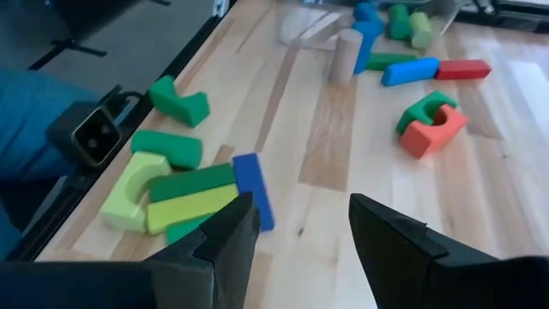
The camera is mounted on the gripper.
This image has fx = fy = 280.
> If the left side of the image is trimmed away right up to the gripper, is the blue bar block at pixel (407, 72) removed?
No.
> If a vertical line through the gripper splits the frame and I delete the piece holding the blue bar block at pixel (407, 72), is it the right or left piece that gets deleted?
Right.
